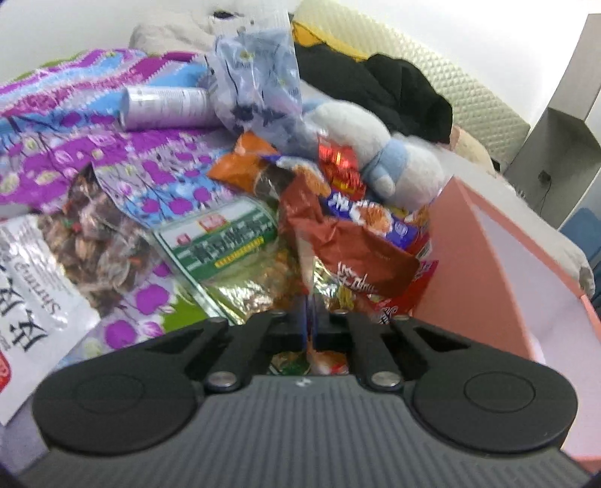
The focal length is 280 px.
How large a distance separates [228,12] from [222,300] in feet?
6.414

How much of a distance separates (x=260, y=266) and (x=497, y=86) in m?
2.092

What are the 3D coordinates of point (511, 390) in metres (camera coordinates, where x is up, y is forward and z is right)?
(-0.035, 0.042, 0.046)

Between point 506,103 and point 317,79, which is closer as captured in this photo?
point 317,79

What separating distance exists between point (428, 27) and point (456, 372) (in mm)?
2060

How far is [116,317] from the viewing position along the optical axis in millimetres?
130

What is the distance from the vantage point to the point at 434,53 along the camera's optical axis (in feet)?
4.559

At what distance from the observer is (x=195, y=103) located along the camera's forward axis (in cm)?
33.1

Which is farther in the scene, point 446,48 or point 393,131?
point 446,48

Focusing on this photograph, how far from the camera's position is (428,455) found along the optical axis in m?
0.032

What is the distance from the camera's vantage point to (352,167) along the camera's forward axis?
12.65 inches

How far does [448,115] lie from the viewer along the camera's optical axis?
725mm

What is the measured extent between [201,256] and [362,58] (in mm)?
1705

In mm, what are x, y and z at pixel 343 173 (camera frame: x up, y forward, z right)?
(63, 292, 41)

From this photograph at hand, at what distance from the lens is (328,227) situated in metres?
0.223

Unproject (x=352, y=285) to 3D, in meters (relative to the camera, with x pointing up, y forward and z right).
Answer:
(-0.040, 0.207, 0.037)

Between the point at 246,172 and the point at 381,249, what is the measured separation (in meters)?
0.162

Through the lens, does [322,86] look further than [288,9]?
No

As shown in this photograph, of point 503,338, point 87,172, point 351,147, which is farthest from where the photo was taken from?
point 351,147

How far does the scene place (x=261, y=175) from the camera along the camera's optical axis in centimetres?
28.5

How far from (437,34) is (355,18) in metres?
0.555

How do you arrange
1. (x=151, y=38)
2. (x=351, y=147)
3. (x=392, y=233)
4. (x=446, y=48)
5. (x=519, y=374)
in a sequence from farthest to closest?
(x=446, y=48) > (x=151, y=38) > (x=351, y=147) > (x=392, y=233) > (x=519, y=374)

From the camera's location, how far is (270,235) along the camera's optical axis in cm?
23.2
